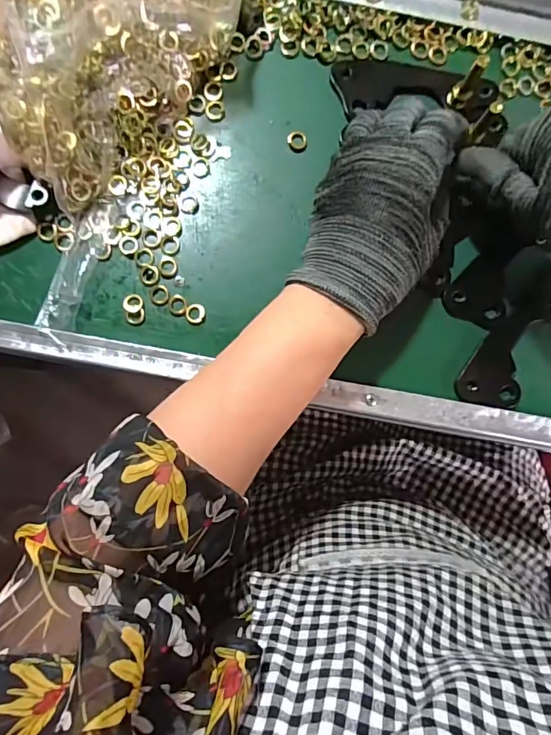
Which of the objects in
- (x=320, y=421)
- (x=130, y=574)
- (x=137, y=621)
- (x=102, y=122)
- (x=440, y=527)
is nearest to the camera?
(x=137, y=621)

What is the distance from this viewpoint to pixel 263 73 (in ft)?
1.077

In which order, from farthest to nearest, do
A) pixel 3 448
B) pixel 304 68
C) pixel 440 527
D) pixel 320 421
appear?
pixel 3 448
pixel 320 421
pixel 440 527
pixel 304 68

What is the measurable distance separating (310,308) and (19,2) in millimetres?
204

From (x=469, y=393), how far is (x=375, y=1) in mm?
270

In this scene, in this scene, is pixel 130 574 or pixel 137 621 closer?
pixel 137 621

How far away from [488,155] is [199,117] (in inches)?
7.26

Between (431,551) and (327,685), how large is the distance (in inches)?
7.08

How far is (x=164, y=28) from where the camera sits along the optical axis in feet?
0.974

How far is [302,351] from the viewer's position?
25.3cm

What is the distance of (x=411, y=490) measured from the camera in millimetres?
480

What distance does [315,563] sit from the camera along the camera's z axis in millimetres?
335

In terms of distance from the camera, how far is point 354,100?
325 millimetres

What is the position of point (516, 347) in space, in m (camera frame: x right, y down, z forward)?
(0.163, -0.012, 0.318)

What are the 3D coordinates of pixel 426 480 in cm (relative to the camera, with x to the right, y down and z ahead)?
(15.8, 12.0, 47.7)

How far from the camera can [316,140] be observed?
322 millimetres

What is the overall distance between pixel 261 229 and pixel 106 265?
105 mm

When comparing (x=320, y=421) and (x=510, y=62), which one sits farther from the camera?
(x=320, y=421)

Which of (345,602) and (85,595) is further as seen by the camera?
(345,602)

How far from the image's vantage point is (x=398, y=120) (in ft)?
0.873

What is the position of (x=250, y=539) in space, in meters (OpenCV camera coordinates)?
(-0.023, 0.155, 0.402)

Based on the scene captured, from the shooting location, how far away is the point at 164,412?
0.251m

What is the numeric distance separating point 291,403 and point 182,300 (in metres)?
0.106
